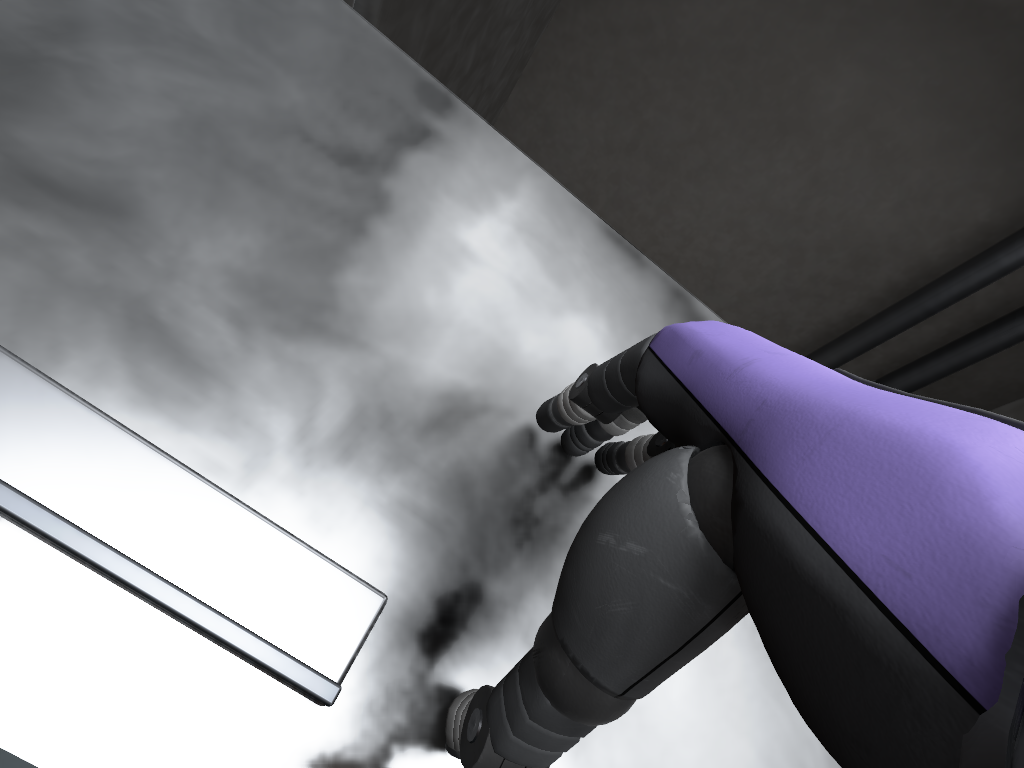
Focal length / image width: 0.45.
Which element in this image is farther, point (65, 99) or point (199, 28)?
point (199, 28)

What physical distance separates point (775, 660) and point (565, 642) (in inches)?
1.53

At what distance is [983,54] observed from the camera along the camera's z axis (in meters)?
1.336

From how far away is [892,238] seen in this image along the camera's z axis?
1682 mm

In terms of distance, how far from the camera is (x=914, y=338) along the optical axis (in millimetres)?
1863

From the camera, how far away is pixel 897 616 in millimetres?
47

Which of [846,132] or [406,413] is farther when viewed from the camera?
[846,132]

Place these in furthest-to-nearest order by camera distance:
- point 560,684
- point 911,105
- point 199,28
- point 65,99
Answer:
point 911,105
point 199,28
point 65,99
point 560,684

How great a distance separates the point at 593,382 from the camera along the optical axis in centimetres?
15.8

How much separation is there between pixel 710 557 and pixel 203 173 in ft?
0.729

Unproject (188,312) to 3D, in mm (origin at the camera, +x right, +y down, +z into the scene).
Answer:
(-107, -24, 159)

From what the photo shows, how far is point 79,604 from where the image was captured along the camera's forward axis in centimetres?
11.1

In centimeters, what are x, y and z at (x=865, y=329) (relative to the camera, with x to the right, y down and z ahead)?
(126.7, -19.5, 173.4)

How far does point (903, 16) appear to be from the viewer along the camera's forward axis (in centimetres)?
134.4

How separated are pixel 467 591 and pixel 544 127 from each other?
199.3 cm

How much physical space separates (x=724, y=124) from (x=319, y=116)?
1782 mm

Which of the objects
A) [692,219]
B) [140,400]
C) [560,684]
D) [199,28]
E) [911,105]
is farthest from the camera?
[692,219]

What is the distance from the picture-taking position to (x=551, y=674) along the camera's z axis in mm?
93

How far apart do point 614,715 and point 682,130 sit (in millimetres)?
1955

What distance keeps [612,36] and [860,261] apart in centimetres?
118.2

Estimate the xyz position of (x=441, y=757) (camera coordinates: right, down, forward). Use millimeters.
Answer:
(-19, 101, 131)

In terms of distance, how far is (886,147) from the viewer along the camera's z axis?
1.534 meters

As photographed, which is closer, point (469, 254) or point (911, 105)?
point (469, 254)
